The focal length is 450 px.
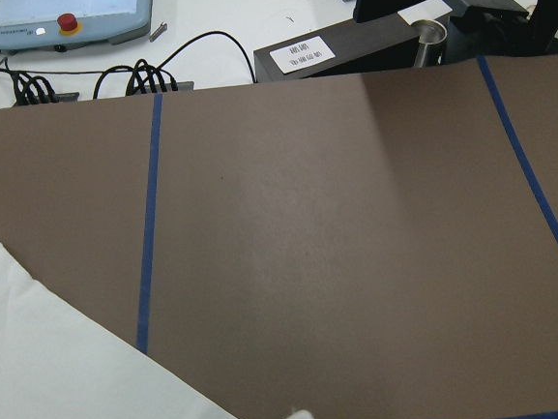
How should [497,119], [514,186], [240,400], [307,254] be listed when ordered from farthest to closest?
[497,119]
[514,186]
[307,254]
[240,400]

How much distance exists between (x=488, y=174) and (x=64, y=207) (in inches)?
17.68

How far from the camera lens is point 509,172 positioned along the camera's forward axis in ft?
1.565

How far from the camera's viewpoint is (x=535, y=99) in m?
0.530

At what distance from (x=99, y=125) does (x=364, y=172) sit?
12.29 inches

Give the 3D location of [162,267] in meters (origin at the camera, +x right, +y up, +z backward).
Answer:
(-0.112, -0.056, -0.429)

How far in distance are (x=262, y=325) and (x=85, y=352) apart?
0.156 metres

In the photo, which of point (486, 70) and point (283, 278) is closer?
point (283, 278)

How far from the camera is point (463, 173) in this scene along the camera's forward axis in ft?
1.567

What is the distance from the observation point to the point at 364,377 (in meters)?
0.373

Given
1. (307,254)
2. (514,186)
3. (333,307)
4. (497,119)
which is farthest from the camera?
(497,119)

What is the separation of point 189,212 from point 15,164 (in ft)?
0.695

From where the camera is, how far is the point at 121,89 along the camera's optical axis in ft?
2.300

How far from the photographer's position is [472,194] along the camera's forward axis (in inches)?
18.26

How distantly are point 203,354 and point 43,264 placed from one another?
0.186 m

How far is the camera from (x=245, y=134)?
1.683ft

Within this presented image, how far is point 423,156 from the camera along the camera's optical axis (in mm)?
491

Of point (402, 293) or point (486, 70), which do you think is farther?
point (486, 70)

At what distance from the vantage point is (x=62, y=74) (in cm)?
72.1

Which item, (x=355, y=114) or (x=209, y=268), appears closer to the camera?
(x=209, y=268)

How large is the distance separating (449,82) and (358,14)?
139 mm

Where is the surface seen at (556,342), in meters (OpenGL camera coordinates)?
(0.239, -0.114, -0.386)

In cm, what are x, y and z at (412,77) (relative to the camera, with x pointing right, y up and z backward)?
(16.4, 16.2, -55.3)
